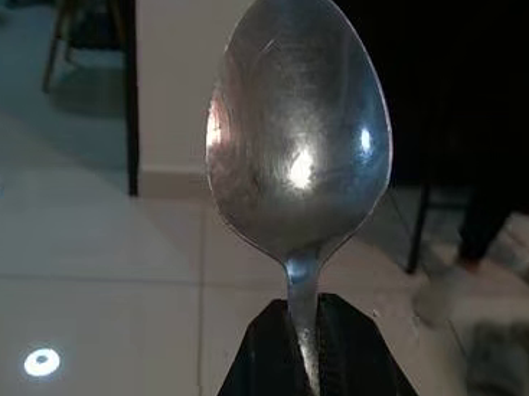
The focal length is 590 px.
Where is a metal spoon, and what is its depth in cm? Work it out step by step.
Position in the image: (301, 117)
Edges: (206, 171), (371, 214)
Apparent span = √((371 - 206)² + (214 - 171)²) = 171 px
True span ≈ 3.7 cm
Distance = focal length × true span / apparent span = 590 × 3.7 / 171 = 12.8 cm
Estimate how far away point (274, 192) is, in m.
0.115
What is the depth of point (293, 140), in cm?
11.5
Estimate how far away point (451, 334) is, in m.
1.227
